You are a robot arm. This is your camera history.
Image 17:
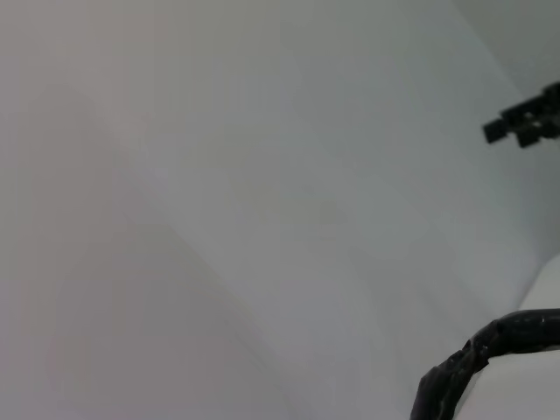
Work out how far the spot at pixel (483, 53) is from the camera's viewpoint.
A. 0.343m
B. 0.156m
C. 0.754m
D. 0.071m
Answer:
C
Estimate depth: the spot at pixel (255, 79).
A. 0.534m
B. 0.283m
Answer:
A
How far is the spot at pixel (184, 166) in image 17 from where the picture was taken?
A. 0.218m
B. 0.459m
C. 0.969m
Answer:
B
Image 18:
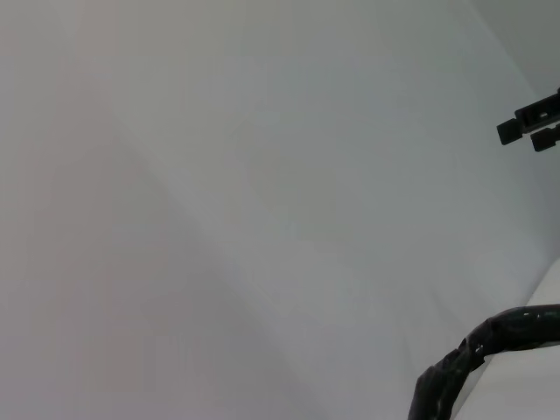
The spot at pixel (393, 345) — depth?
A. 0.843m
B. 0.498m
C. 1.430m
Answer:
B
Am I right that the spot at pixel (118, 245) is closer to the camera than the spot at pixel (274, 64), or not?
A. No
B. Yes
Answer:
B
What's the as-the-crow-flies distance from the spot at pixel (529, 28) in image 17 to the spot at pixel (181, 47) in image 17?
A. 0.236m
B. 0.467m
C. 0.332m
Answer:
B
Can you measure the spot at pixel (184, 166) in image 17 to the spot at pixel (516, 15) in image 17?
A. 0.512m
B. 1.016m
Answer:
A
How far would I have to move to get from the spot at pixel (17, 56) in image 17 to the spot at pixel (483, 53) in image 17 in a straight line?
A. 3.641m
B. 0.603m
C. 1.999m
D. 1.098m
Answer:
B
